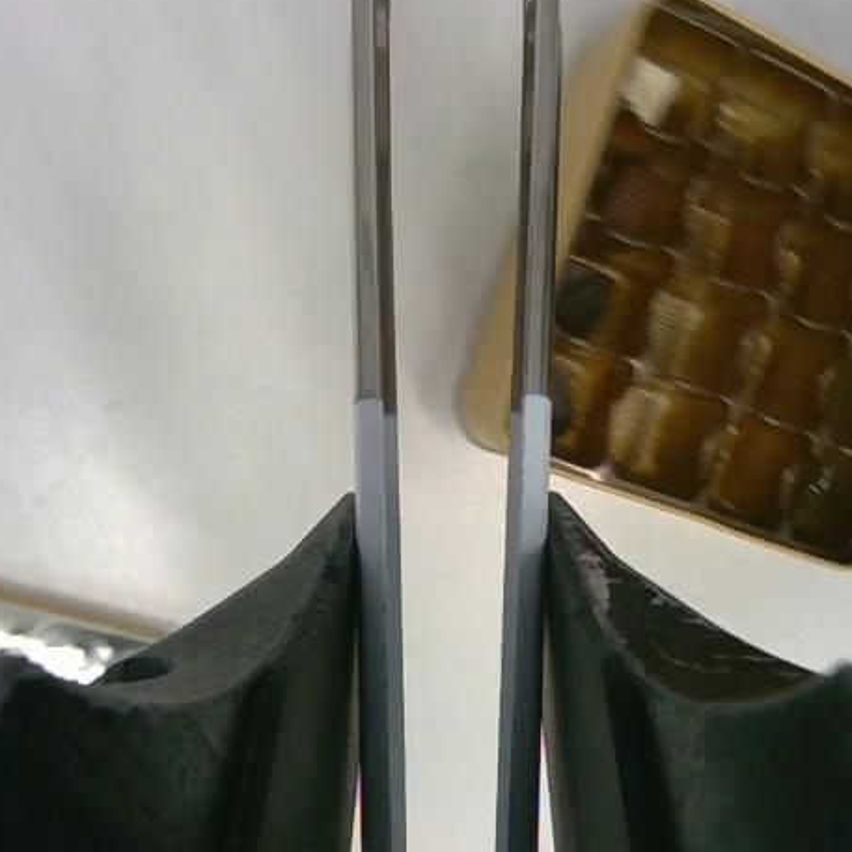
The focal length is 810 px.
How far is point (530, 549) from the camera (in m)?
0.12
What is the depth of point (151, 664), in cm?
7.5
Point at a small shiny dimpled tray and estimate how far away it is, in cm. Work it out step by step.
Pixel: (783, 226)
Edge pixels: (686, 511), (828, 73)
Size in pixels = √((828 - 686)² + (511 - 73)²) = 460 px
Actual size ≈ 17.9 cm
Depth = focal length × actual size / size in pixels = 810 × 17.9 / 460 = 31.5 cm
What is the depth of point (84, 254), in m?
0.29
